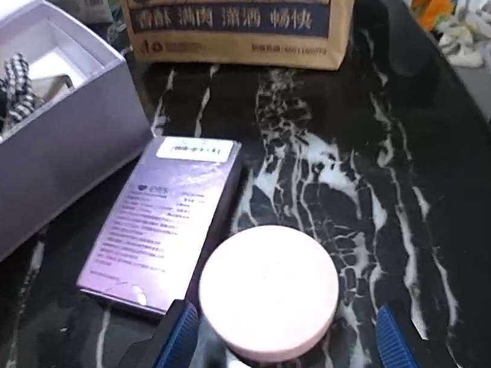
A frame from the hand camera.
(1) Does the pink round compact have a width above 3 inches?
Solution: No.
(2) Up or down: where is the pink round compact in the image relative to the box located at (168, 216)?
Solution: Down.
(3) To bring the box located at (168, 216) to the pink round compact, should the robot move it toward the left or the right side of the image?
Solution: Right.
